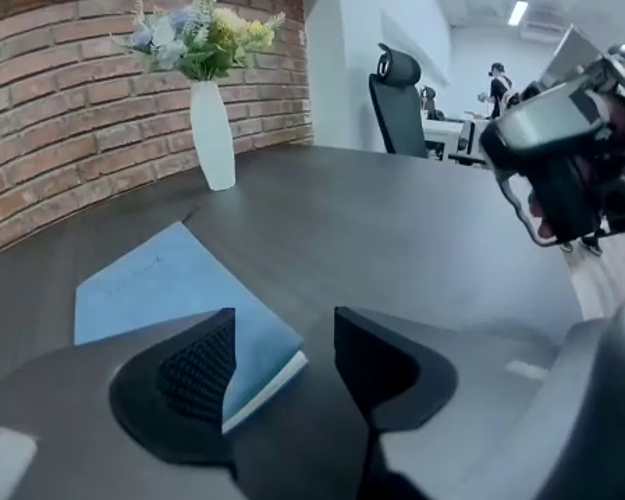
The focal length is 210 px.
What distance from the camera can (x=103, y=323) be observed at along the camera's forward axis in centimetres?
12.6

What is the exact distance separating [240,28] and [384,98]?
62.3cm

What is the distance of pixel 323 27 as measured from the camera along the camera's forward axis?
558mm

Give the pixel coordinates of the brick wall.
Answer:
[3, 152]

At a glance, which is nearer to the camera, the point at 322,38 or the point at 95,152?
the point at 95,152

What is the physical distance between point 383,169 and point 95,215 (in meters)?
0.65

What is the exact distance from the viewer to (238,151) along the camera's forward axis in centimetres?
63.3

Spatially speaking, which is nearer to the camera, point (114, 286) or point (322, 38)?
point (114, 286)

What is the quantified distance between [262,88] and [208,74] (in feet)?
1.46

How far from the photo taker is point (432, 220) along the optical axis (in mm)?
267

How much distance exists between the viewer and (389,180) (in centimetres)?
38.8

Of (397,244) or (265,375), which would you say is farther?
(397,244)

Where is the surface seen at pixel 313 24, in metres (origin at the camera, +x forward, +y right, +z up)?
(0.567, 0.041, 0.909)

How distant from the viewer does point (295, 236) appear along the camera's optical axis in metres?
0.25

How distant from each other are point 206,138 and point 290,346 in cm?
36.8

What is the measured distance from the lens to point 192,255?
0.599ft

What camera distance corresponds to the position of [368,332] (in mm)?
75

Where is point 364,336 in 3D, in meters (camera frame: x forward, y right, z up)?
(0.077, 0.019, -0.032)

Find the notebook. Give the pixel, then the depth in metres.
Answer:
[163,286], 0.157 metres
